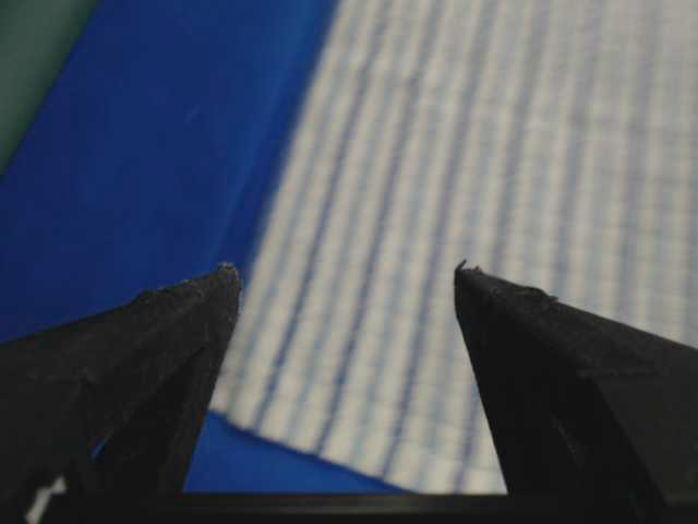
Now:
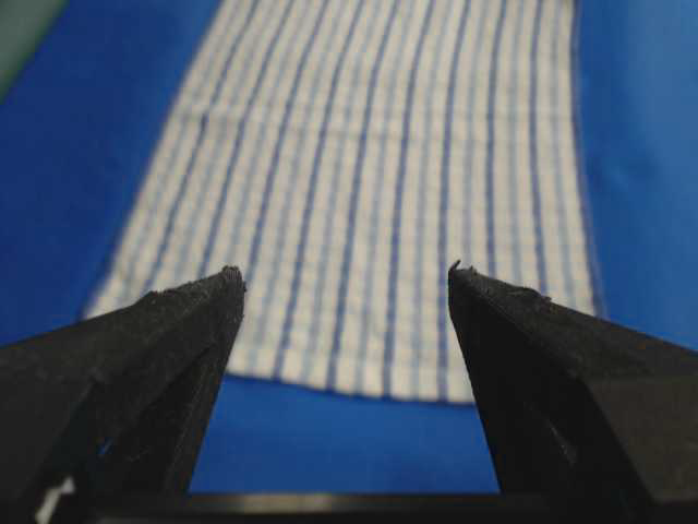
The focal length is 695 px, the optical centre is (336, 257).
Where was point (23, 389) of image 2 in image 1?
on the gripper
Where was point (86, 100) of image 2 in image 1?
[180, 52]
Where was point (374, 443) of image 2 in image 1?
out of view
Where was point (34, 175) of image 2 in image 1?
[113, 161]
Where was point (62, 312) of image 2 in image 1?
hidden
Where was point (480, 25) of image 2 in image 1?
out of view
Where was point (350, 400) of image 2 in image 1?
out of view
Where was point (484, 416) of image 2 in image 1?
on the gripper
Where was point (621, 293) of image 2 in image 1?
out of view
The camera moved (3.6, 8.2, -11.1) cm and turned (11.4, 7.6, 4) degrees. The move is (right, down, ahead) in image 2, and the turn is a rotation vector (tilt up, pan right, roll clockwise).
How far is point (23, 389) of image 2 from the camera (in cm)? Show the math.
Match in image 1: it moves with the camera, so can't triangulate
Depth ≈ 9.2 cm
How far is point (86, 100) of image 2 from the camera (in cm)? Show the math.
Match in image 1: (180, 52)
Lens distortion: small
Corrected for the turn = (180, 52) rotated by (-11.4, -7.6, -4) degrees = (78, 205)
Parallax in y = 205 - 100 = 105 px
Pixels from centre = 205 - 257 = -52 px
Depth = (focal length * move down - pixels from centre * move ahead) / parallax = (695 * 8.2 - (-52) * (-11.1)) / 105 = (5699 - 577.2) / 105 = 5121.8 / 105 = 48.8 cm
